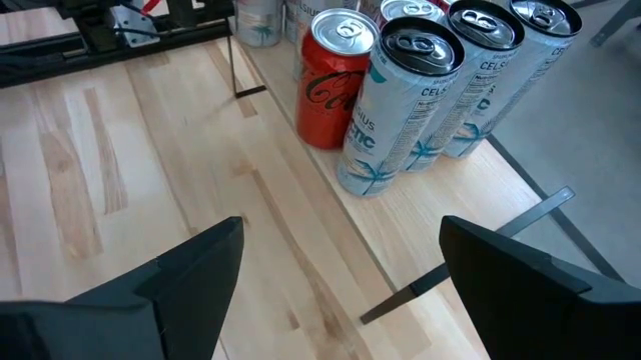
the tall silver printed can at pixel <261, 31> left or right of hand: left
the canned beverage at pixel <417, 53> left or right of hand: right
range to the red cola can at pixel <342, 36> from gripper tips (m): 0.184
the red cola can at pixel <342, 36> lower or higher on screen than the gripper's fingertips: higher
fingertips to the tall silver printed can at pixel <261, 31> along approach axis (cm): 31.6
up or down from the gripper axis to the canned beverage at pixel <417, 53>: up
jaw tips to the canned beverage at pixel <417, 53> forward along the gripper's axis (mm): 115
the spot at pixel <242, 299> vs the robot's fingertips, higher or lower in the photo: lower
